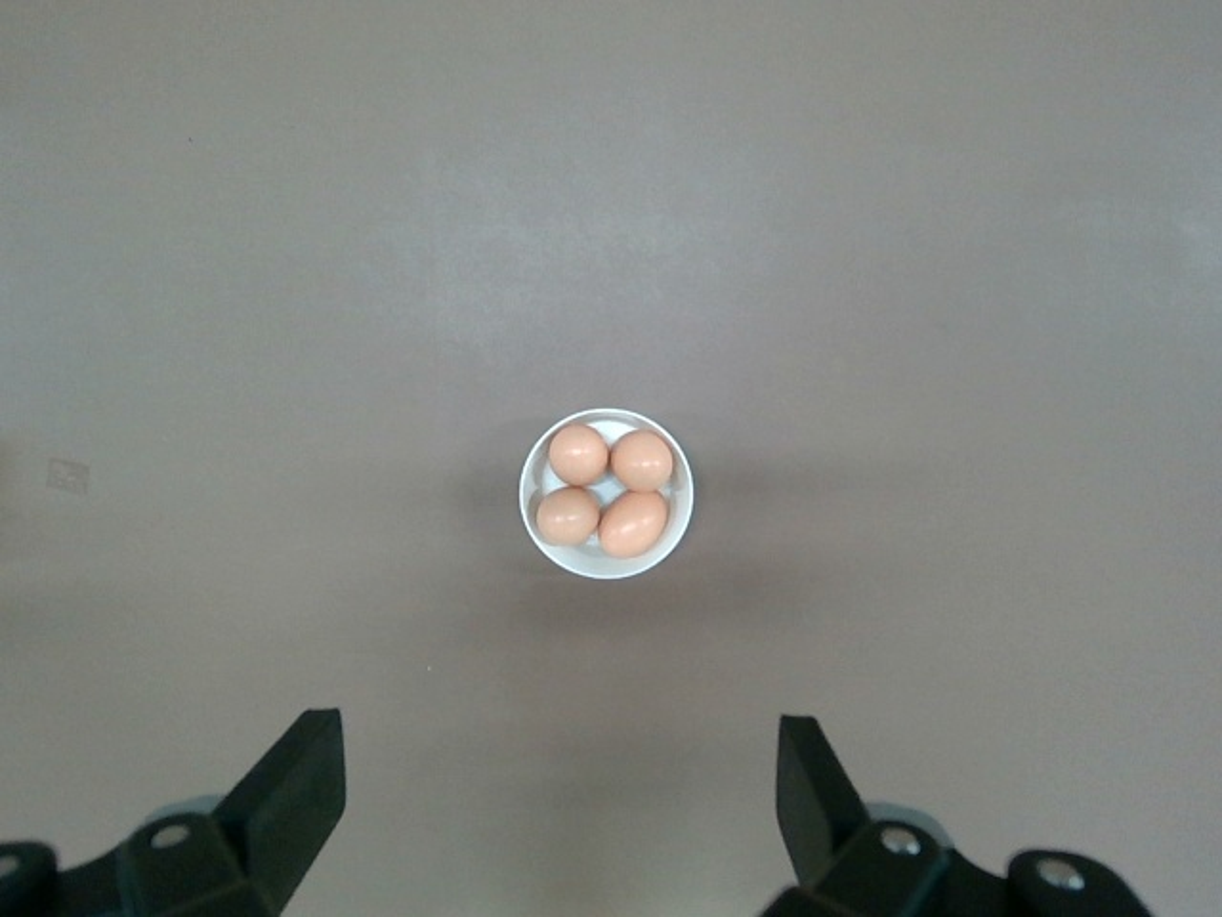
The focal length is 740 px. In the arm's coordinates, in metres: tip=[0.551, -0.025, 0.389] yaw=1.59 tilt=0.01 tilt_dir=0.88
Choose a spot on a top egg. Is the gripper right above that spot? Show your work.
Top egg: at (579, 447)
Going straight down, the gripper lands at: (589, 484)
Error right in the image ≈ -0.005 m
Error up in the image ≈ 0.027 m
Image right, in the arm's axes = (cos(yaw), sin(yaw)) = (cos(1.59), sin(1.59)) = (-0.019, 1.000)
Image up, in the arm's axes = (-sin(yaw), cos(yaw)) = (-1.000, -0.019)
Move = error right × image right + error up × image up = -0.005 × (-0.019, 1.000) + 0.027 × (-1.000, -0.019) = (-0.027, -0.006) m
Target = tip + move = (0.551, -0.025) + (-0.027, -0.006) = (0.524, -0.031) m
Distance to move = √((-0.027)² + (-0.006)²) = 0.028 m
Lined up (within 0.02 m)? 0.028 ≥ 0.02, so no
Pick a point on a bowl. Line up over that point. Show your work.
Bowl: at (587, 558)
Going straight down, the gripper lands at: (589, 484)
Error right in the image ≈ -0.003 m
Error up in the image ≈ -0.054 m
Image right, in the arm's axes = (cos(yaw), sin(yaw)) = (cos(1.59), sin(1.59)) = (-0.019, 1.000)
Image up, in the arm's axes = (-sin(yaw), cos(yaw)) = (-1.000, -0.019)
Move = error right × image right + error up × image up = -0.003 × (-0.019, 1.000) + (-0.054) × (-1.000, -0.019) = (0.054, -0.002) m
Target = tip + move = (0.551, -0.025) + (0.054, -0.002) = (0.605, -0.027) m
Distance to move = √(0.054² + (-0.002)²) = 0.054 m
Lined up already (within 0.02 m)? 0.054 ≥ 0.02, so no
